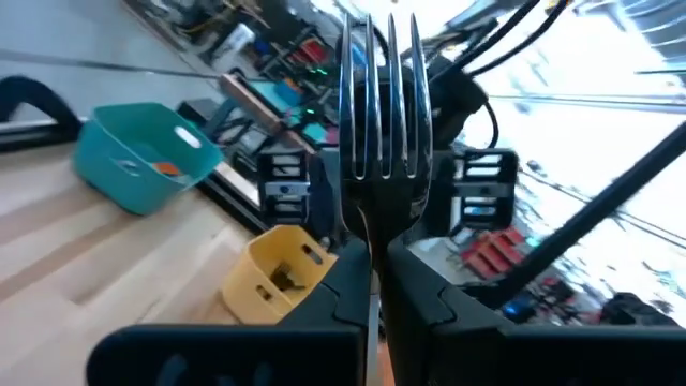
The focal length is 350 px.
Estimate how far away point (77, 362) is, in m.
0.281
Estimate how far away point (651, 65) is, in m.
2.519
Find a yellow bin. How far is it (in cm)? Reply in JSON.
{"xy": [284, 264], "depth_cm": 61.7}
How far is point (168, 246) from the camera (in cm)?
46.3
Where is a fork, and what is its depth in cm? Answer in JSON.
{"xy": [384, 166], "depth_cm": 8.7}
